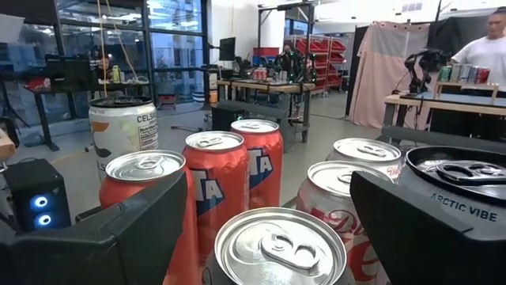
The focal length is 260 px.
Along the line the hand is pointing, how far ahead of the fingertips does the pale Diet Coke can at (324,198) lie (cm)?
3.4cm in the pointing direction.
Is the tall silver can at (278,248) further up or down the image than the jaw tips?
In the image, the tall silver can at (278,248) appears further down.
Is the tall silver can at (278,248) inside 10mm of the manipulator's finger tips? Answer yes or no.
no
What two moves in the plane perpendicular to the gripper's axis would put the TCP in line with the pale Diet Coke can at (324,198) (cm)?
The gripper should go 3.3cm to the right and 3.0cm down.
